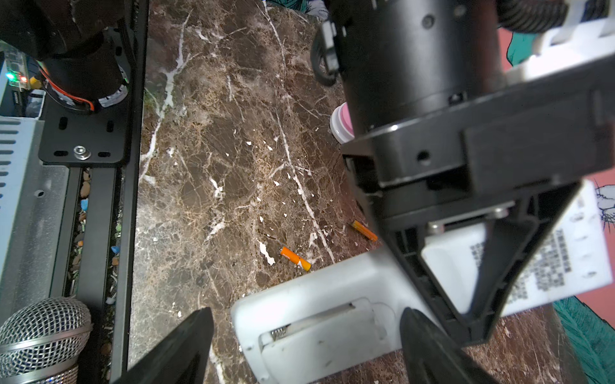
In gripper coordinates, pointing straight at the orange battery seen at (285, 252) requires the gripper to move down.
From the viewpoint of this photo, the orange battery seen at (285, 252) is 27.5 centimetres away.
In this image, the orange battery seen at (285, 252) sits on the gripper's left.
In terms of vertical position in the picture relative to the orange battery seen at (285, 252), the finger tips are further down.
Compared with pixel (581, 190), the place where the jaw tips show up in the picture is lower.
